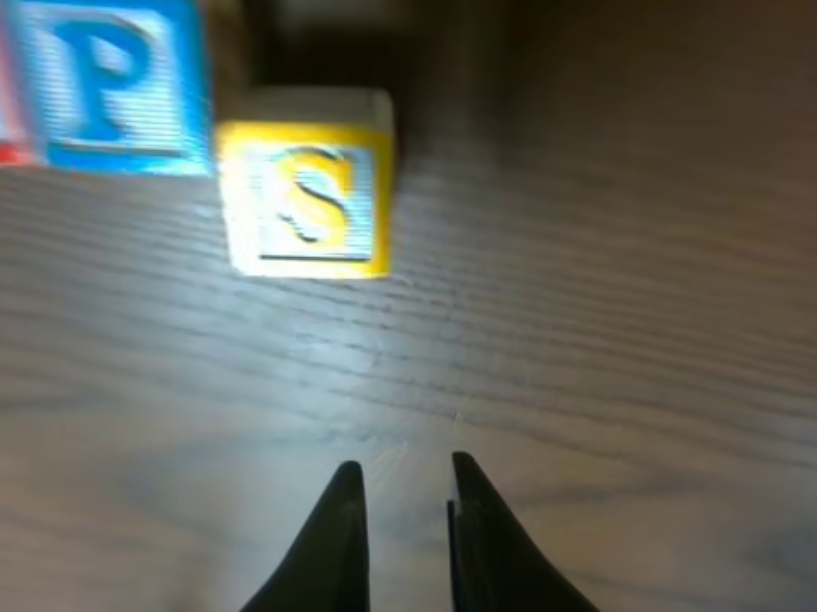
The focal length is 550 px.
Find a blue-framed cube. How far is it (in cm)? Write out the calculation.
Location: (113, 51)
Opposite edges: (22, 87), (208, 87)
Apparent size = 208 − 22 = 186 px
True size ≈ 3.0 cm
Depth = focal length × true size ÷ apparent size = 550 × 3.0 ÷ 186 = 8.9 cm
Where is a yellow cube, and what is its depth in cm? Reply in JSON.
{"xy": [305, 147], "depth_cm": 9.5}
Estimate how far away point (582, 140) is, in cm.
12.4
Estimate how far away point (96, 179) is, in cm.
12.9
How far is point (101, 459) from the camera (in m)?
0.178
